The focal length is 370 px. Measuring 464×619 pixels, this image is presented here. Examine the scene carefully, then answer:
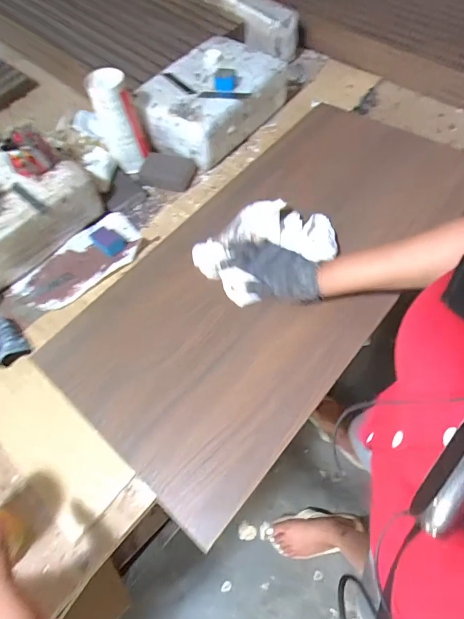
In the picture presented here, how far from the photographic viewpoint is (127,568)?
3.587ft

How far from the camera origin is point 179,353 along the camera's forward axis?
531 millimetres

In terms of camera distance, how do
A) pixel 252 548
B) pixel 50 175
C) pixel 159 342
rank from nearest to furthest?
pixel 159 342
pixel 50 175
pixel 252 548

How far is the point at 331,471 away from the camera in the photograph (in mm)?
1247

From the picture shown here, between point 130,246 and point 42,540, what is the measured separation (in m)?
0.451

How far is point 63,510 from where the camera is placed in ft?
1.513

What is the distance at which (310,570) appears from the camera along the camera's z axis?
1157 mm

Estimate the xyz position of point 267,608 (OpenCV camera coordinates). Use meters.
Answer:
(0.107, 0.896, 1.114)

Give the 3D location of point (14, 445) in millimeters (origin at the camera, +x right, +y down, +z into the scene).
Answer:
(-300, 187, 512)

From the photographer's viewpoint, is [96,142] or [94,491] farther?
[96,142]

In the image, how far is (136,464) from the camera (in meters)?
0.458

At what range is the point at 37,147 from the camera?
617 millimetres

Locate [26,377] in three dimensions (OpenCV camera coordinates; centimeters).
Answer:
(-30.7, 10.2, 55.5)

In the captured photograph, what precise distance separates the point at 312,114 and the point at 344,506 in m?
1.150

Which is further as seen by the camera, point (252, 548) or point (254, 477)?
point (252, 548)

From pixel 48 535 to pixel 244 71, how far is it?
828mm

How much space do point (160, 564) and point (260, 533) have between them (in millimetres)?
320

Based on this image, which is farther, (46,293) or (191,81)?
(191,81)

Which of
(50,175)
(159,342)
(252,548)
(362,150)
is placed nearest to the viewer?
(159,342)

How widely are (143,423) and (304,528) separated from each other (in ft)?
2.963

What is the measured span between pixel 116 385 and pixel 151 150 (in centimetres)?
52.6

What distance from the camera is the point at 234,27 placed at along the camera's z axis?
2.964ft

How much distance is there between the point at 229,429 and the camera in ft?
1.521
